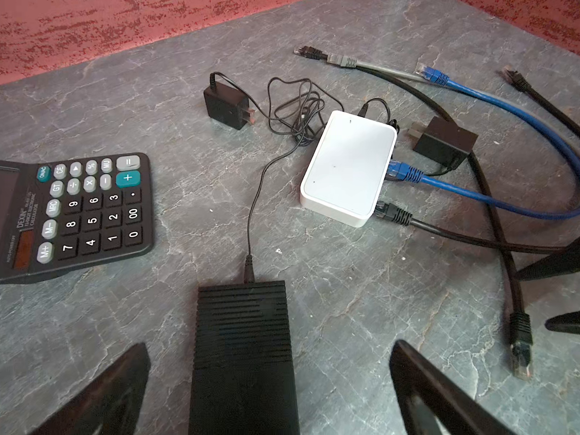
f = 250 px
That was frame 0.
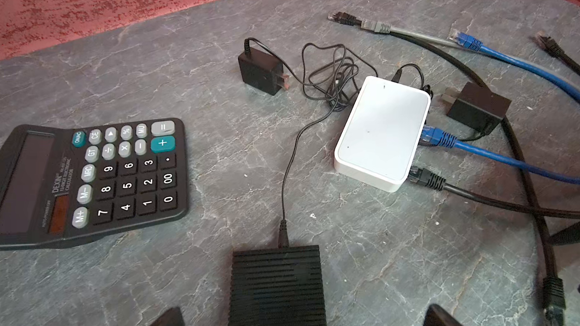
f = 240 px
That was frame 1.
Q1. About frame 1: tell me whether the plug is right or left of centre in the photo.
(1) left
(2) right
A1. (2) right

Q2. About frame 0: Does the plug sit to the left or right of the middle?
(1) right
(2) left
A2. (1) right

